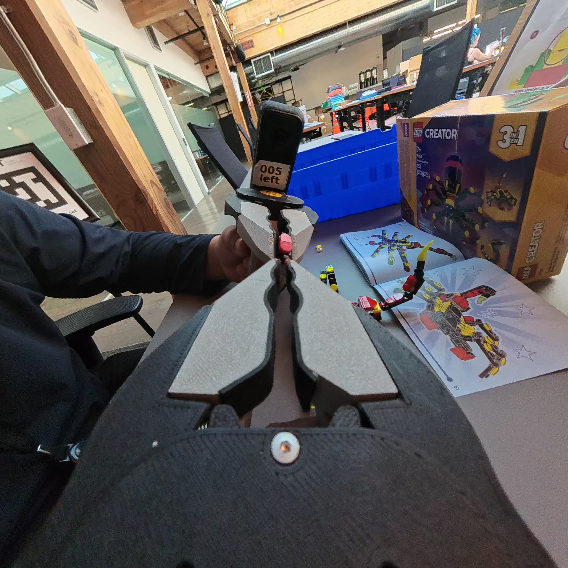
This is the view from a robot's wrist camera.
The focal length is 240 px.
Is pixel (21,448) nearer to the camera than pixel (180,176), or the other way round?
Pixel (21,448)

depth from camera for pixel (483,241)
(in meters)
0.226 metres

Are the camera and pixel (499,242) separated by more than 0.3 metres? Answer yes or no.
No

